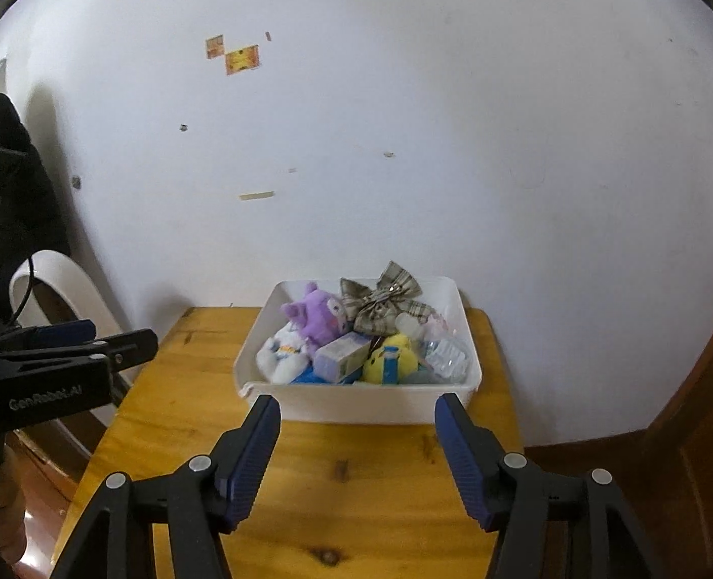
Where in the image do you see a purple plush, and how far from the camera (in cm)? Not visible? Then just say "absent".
(315, 312), 44.5 centimeters
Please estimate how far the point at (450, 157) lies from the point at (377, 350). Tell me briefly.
About 32.1 centimeters apart.
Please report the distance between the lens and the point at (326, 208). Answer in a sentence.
The point at (326, 208) sits about 52.2 centimeters away.
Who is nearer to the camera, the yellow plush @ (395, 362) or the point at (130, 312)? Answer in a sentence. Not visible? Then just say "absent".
The nearer one is the yellow plush @ (395, 362).
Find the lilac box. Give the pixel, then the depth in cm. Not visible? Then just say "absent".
(343, 358), 39.2 centimeters
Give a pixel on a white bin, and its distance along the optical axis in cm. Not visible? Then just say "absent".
(355, 407), 38.0 centimeters
